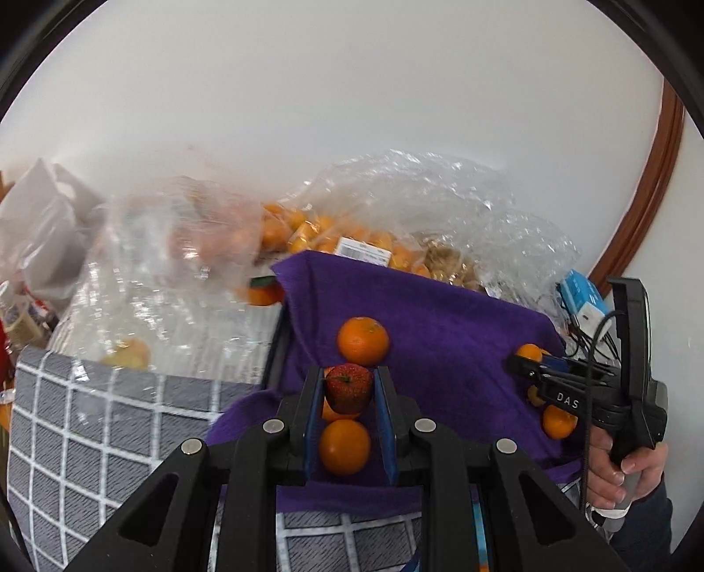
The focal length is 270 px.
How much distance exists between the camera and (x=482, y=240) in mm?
330

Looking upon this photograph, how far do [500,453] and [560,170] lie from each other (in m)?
0.496

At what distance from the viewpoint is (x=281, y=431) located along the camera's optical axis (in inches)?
2.94

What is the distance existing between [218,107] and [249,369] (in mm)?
314

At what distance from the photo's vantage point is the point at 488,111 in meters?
0.264

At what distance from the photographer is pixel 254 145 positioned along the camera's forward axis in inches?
11.37

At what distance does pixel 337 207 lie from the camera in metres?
0.291

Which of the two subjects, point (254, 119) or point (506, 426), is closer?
point (506, 426)

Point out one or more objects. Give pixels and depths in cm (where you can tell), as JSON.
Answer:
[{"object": "red strawberry", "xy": [349, 392], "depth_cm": 10.9}, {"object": "grey checked tablecloth", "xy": [88, 431]}, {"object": "purple cloth", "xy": [440, 317], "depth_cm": 28.0}]

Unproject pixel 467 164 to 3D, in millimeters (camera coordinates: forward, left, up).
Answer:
(256, -137, 160)

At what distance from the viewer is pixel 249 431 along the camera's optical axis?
7.3cm

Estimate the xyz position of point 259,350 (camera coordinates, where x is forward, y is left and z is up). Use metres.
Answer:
(0.202, 0.069, -0.035)

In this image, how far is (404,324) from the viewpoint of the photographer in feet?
0.865

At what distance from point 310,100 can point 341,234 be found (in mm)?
177

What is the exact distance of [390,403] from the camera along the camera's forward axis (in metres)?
0.089

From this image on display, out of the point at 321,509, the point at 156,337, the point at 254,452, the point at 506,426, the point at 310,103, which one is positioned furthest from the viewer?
the point at 310,103

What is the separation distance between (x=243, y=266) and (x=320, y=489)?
175 mm

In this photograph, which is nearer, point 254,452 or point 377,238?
point 254,452
